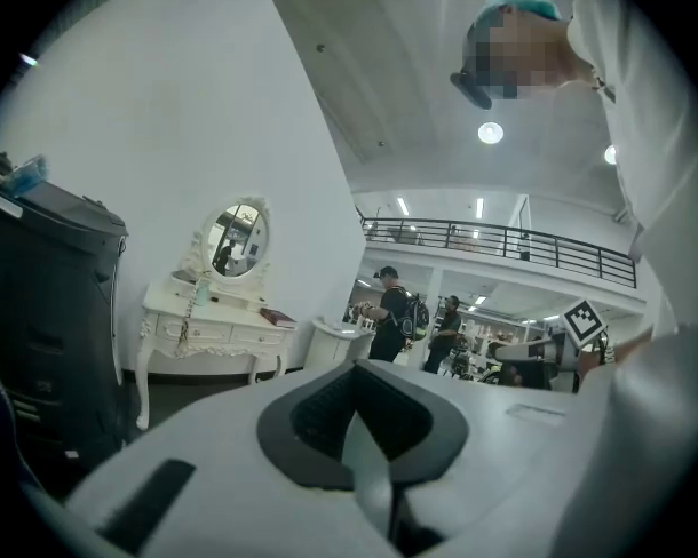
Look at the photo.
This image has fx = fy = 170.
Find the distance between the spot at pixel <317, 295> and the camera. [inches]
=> Estimated at 79.5 inches.
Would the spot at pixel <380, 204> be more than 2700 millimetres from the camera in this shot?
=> Yes.
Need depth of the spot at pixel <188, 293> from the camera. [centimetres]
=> Approximately 80.6 centimetres.
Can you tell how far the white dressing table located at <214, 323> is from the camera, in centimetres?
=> Looks like 79.8 centimetres.
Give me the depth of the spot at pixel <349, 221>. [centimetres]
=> About 226.6 centimetres.
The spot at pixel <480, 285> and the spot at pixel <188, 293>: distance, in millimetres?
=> They're about 5286 millimetres apart.
